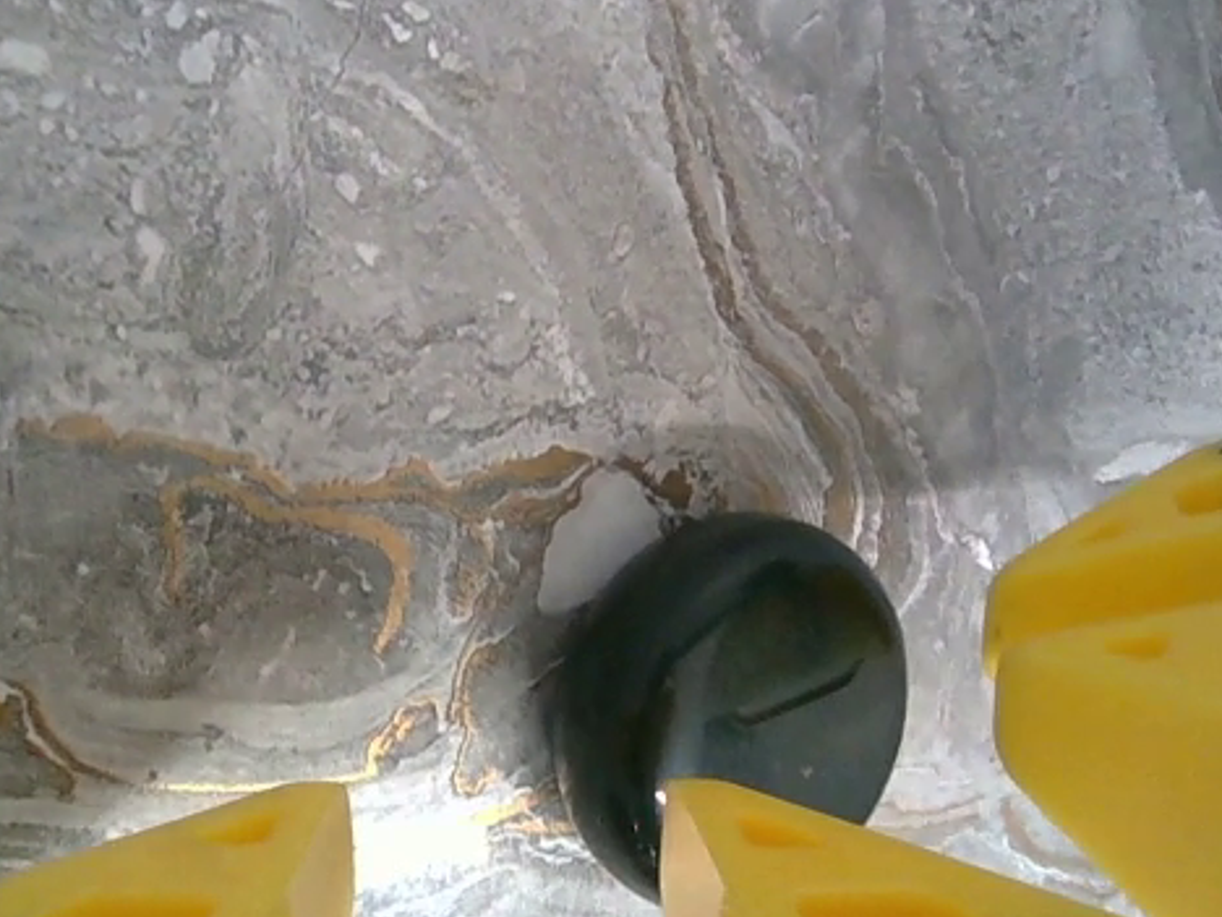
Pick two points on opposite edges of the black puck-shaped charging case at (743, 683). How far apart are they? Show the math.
Actual size ~ 4.7 cm
Opposite edges: (554, 757), (898, 624)
Size in pixels = sqrt((898 - 554)**2 + (757 - 624)**2) = 369 px
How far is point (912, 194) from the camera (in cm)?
14.9
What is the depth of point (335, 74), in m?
0.103
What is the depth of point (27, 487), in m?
0.093
